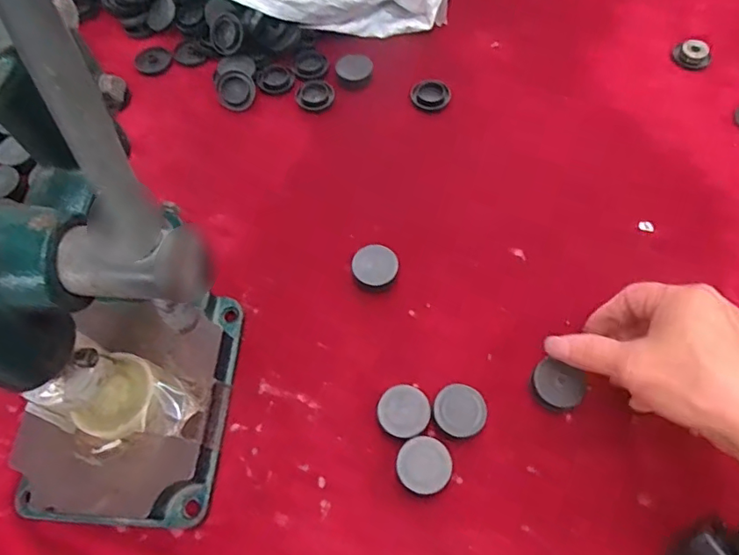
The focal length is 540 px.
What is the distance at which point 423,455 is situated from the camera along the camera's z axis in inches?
12.67

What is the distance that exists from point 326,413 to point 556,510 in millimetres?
151

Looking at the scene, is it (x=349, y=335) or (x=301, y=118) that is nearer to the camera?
(x=349, y=335)

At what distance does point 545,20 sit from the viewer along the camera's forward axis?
52.3 cm

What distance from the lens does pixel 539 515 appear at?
1.048 ft

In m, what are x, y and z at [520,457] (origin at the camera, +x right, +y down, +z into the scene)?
(0.093, 0.112, 0.334)

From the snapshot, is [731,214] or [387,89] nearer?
[731,214]

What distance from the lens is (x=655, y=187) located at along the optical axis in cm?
42.6

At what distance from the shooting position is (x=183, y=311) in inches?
8.71

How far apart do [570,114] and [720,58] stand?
0.16 m

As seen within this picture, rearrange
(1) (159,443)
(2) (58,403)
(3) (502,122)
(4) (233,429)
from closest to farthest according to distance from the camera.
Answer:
(2) (58,403) < (1) (159,443) < (4) (233,429) < (3) (502,122)

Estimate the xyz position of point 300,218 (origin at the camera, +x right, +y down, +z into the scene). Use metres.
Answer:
(-0.054, -0.047, 0.424)

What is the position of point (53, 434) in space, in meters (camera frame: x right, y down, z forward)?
(-0.190, 0.094, 0.324)

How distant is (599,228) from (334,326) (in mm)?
215

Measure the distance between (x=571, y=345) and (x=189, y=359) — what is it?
0.770ft

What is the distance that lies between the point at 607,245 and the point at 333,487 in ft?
0.86

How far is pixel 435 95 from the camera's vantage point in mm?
464

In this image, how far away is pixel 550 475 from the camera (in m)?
0.33

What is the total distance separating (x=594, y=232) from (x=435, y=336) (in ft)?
0.49

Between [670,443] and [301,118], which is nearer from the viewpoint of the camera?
[670,443]

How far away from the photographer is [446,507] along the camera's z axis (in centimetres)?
32.3

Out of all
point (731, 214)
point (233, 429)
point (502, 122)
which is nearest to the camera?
point (233, 429)

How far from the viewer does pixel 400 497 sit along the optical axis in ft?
1.07
